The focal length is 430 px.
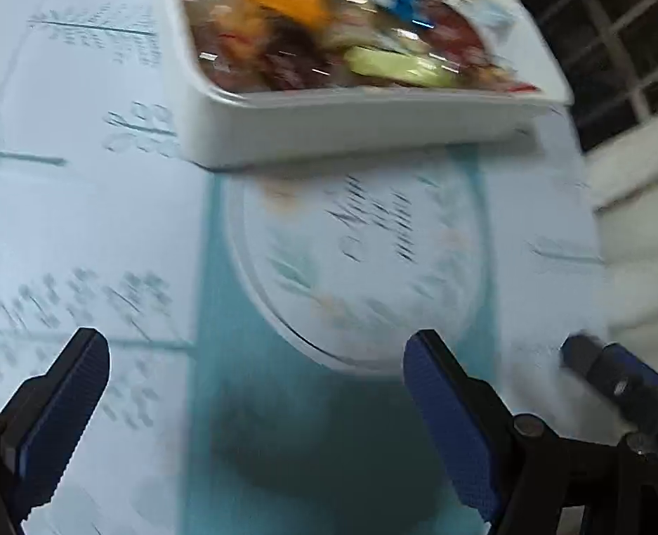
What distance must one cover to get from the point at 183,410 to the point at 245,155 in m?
0.14

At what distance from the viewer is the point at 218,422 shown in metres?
0.21

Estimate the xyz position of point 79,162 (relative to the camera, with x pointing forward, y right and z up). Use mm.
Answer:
(201, -134, 56)

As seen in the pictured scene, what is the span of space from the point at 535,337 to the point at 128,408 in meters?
0.31

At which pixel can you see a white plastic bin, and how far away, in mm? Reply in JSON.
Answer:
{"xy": [365, 127], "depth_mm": 231}

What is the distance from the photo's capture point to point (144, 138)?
221mm

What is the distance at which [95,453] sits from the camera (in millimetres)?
176

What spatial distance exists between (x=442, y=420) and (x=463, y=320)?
0.21m

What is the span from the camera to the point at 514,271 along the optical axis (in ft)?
1.10

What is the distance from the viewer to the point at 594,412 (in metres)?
0.36

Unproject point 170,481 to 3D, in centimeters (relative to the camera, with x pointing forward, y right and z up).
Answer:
(18.9, -7.4, -11.1)

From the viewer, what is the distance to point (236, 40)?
0.20m

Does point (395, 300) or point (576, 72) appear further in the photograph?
point (576, 72)

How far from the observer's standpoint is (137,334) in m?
0.20

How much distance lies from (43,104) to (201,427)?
203 mm

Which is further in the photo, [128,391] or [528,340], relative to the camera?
[528,340]

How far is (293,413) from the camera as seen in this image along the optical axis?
0.23m
